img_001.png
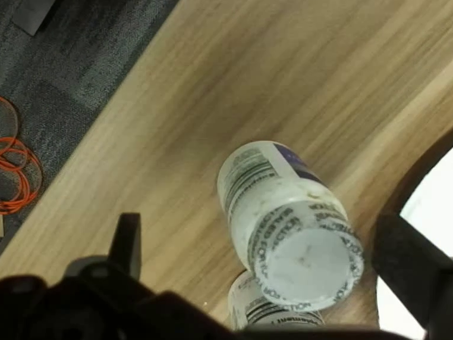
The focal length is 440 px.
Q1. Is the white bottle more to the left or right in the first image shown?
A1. right

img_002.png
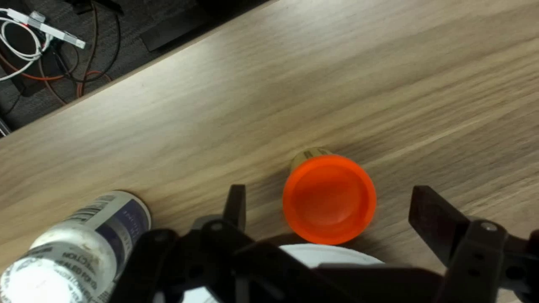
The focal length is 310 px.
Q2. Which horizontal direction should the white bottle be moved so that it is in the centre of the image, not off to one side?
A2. right

